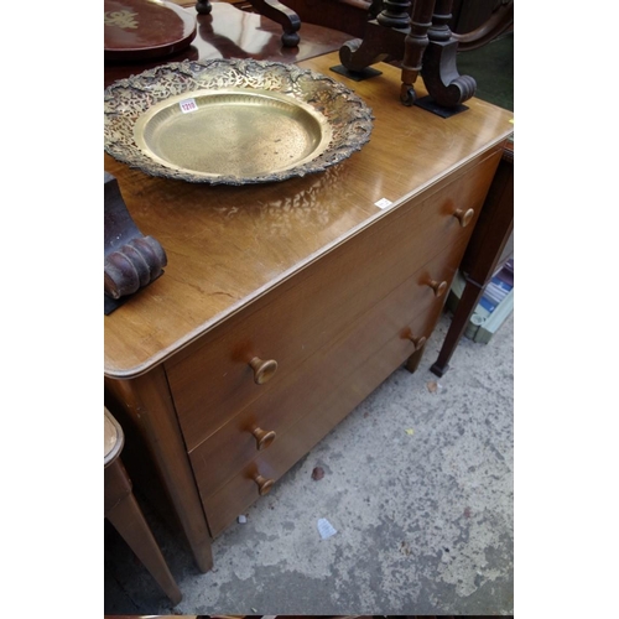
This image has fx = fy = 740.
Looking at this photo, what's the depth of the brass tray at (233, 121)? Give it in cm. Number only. 107
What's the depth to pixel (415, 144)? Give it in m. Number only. 1.08
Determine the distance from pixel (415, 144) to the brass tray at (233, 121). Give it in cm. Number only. 27
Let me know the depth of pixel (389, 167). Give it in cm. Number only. 103
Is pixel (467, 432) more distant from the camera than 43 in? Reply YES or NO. YES
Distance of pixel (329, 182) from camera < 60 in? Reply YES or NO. YES
